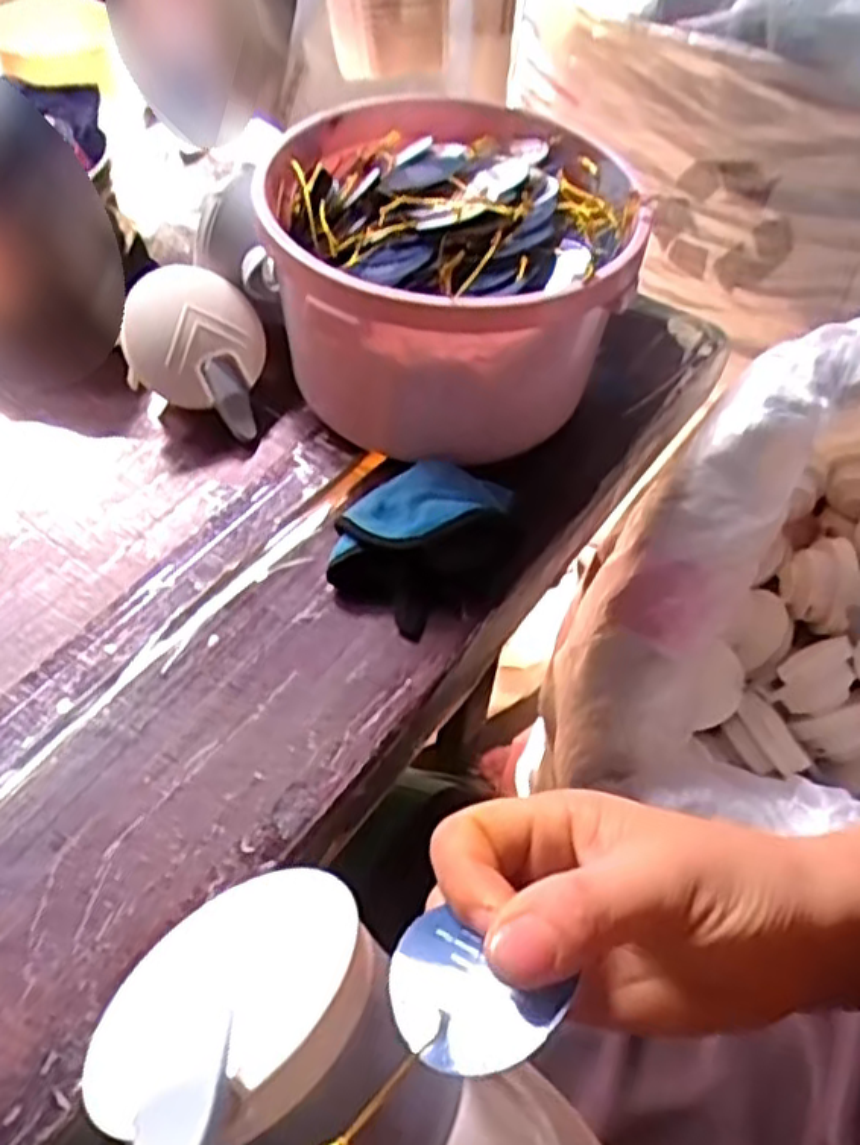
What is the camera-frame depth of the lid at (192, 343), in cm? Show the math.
Opposite edges: (154, 269), (252, 441)
Actual size across the view ≈ 12.5 cm
Apparent size = √((252 - 154)² + (441 - 269)²) = 198 px
Focal length ≈ 890 px
Distance = focal length × actual size / apparent size = 890 × 12.5 / 198 = 56.2 cm
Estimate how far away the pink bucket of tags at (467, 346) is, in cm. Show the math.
Opposite edges: (261, 239), (647, 239)
Actual size across the view ≈ 24.3 cm
Apparent size = 647 - 261 = 386 px
Distance = focal length × actual size / apparent size = 890 × 24.3 / 386 = 56.0 cm
